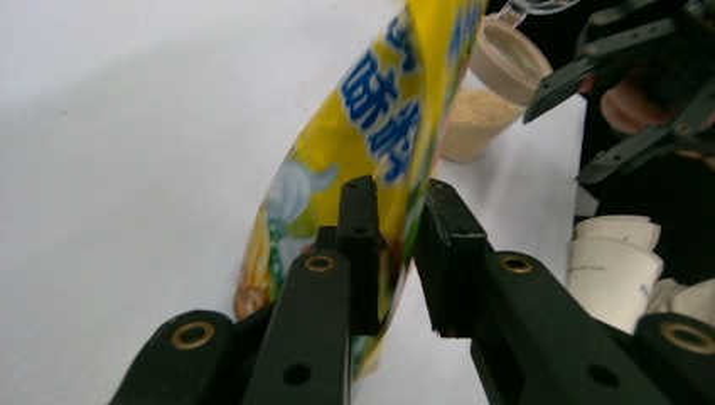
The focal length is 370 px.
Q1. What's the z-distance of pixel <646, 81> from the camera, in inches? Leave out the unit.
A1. 8.9

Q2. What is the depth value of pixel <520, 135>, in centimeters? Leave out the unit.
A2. 40.4

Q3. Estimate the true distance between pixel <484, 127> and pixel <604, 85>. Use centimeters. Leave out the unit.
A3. 8.4

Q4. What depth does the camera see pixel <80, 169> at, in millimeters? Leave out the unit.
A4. 184

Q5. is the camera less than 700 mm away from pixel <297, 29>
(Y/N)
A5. Y

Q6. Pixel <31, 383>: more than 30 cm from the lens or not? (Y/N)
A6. N

